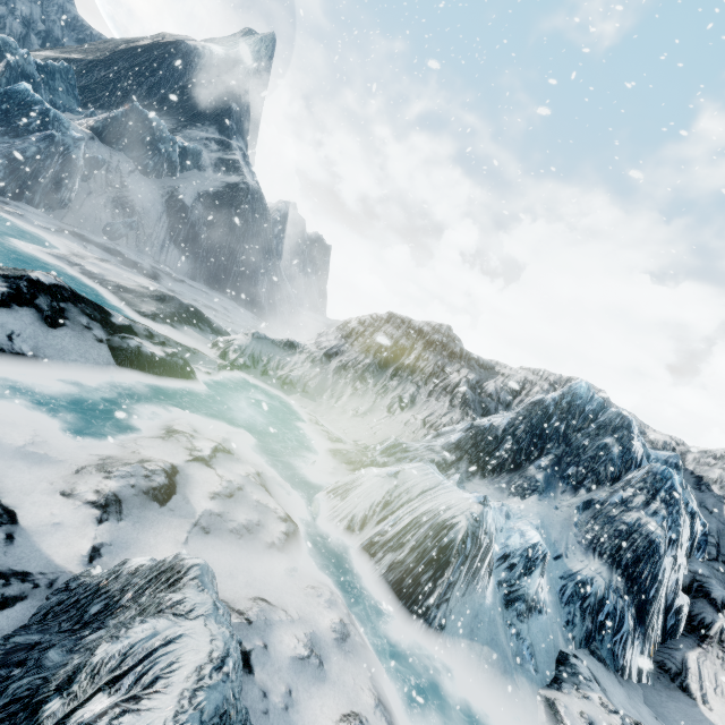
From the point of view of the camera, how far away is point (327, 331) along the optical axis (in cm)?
1620

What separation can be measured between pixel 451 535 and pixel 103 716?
461 cm

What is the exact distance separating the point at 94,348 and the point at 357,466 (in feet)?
19.1

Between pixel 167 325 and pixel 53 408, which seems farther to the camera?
pixel 167 325

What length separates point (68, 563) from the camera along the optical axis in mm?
2832

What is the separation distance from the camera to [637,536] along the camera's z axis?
7723 millimetres

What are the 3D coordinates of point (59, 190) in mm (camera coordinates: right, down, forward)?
(-18064, -10231, 21609)

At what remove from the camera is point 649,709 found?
5.53 m

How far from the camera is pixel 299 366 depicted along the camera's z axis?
44.0 feet

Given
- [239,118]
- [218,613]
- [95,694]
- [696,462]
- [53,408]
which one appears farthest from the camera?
[239,118]

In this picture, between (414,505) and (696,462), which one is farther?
(696,462)

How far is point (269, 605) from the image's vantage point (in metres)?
3.56

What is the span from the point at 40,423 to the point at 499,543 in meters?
7.24

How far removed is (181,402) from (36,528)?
192 inches

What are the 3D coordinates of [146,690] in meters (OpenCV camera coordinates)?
(-0.92, 1.40, 1.55)

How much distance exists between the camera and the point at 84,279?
1219 cm

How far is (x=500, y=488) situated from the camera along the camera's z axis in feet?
28.6

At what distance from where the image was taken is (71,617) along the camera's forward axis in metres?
2.15

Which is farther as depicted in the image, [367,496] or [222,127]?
[222,127]

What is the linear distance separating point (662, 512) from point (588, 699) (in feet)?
17.8

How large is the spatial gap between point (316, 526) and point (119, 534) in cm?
307

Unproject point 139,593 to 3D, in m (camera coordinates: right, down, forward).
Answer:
(-1.29, 1.34, 2.11)

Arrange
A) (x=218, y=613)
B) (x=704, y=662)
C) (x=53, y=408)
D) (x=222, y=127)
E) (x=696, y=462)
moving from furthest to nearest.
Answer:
(x=222, y=127) → (x=696, y=462) → (x=704, y=662) → (x=53, y=408) → (x=218, y=613)
